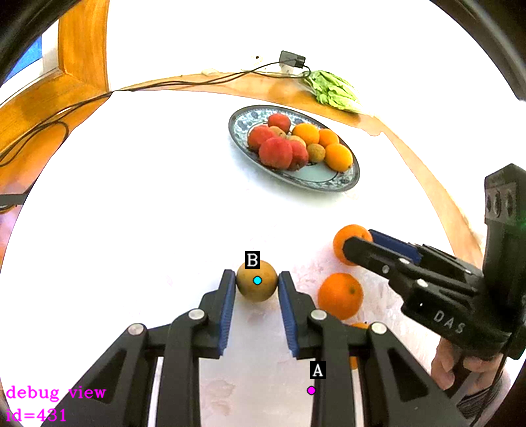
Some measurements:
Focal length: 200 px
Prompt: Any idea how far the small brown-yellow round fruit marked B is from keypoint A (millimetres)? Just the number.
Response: 96

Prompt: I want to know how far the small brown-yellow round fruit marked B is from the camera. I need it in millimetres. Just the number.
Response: 112

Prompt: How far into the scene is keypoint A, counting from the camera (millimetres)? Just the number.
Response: 103

